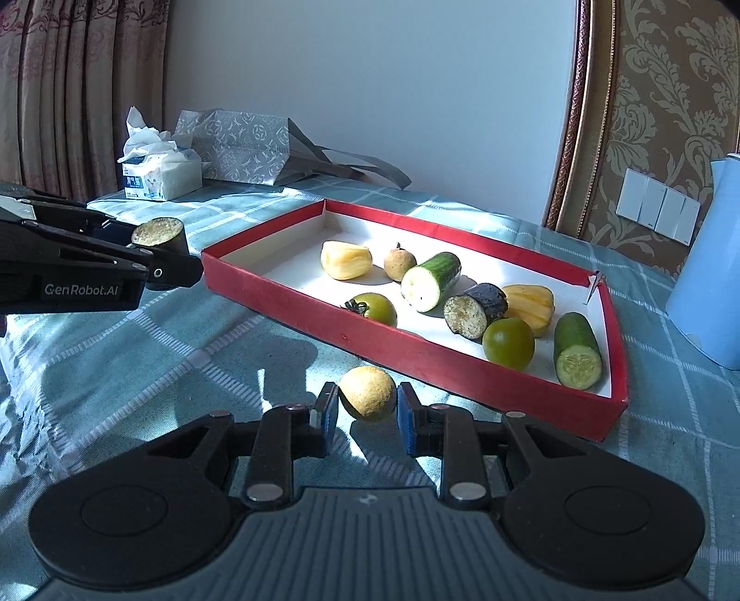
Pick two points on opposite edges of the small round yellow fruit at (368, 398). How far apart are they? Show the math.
True size ≈ 2.3 cm
Opposite edges: (363, 366), (373, 420)
Size in the image = √((373 - 363)² + (420 - 366)²) = 55 px
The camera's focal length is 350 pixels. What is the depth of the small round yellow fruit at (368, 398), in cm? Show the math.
Distance = focal length · true size / size in the image = 350 · 2.3 / 55 = 14.6 cm
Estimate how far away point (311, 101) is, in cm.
73.9
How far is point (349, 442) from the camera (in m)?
0.17
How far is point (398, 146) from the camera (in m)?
0.70
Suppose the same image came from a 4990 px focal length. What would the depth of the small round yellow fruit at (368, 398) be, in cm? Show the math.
Distance = focal length · true size / size in the image = 4990 · 2.3 / 55 = 208.7 cm
